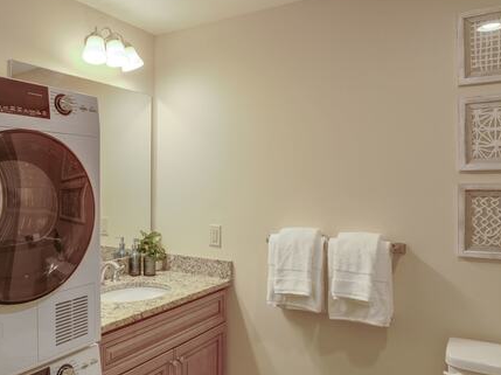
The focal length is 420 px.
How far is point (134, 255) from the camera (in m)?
2.520
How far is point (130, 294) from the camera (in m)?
2.332
